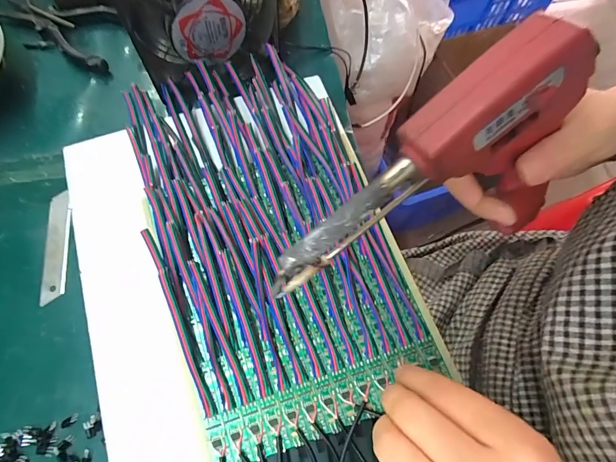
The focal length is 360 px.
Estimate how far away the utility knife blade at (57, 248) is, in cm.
30.2
